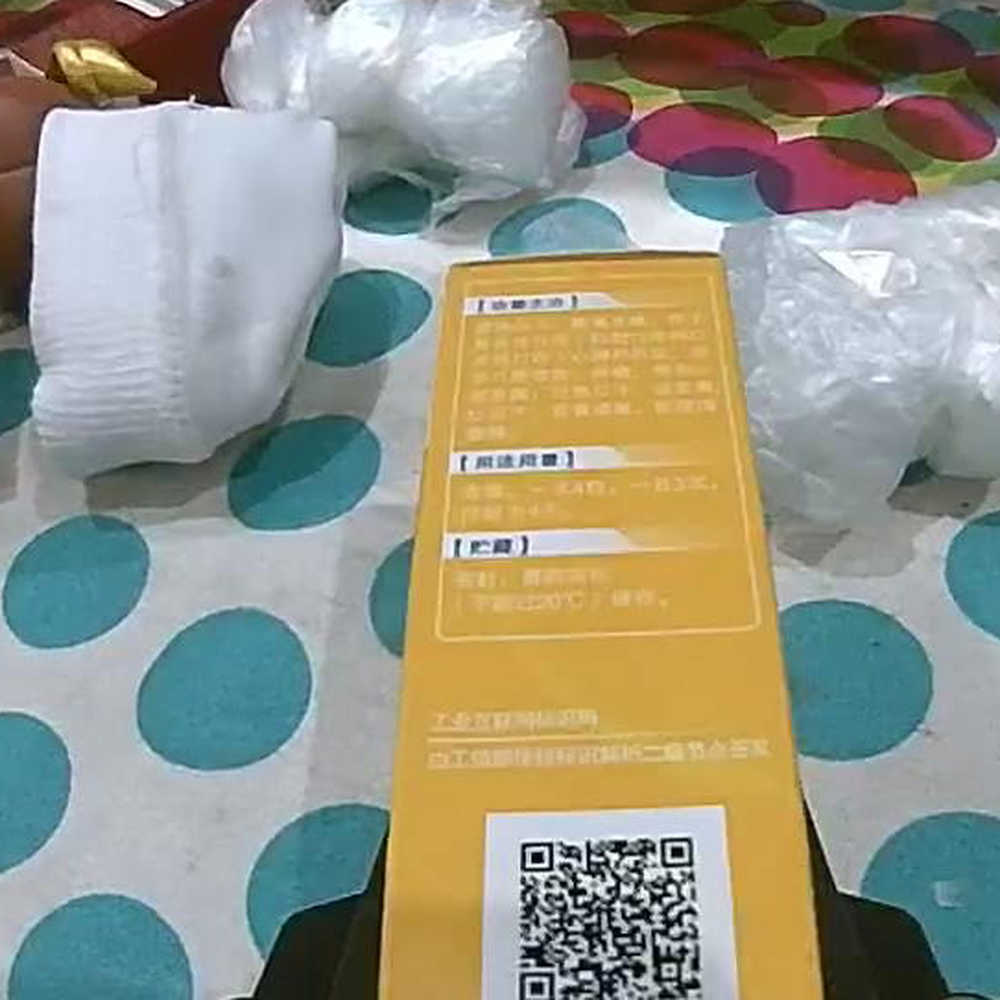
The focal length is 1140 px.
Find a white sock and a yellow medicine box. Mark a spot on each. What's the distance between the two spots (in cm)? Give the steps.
White sock: at (185, 268), depth ≈ 14.7 cm
Yellow medicine box: at (604, 993), depth ≈ 7.2 cm
Gap in the image plane ≈ 8.9 cm
Depth gap = 14.7 - 7.2 = 7.5 cm
Distance = √(gap in the image plane² + depth gap²) = √(8.9² + 7.5²) = 11.6 cm
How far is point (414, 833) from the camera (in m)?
0.081
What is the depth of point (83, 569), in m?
0.159
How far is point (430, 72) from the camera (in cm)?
18.5
